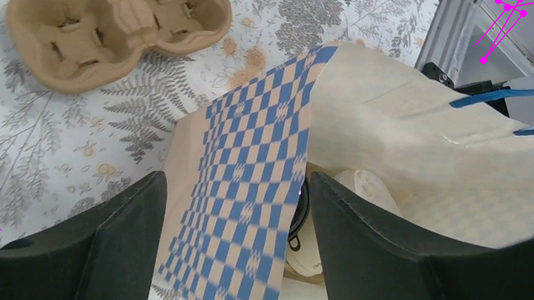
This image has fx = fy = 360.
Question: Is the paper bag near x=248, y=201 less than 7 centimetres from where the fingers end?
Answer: yes

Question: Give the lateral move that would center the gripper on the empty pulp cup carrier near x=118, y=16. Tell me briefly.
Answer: Maybe 12.2 centimetres to the left.

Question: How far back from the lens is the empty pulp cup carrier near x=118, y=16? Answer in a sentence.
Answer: I'd say 35.2 centimetres.

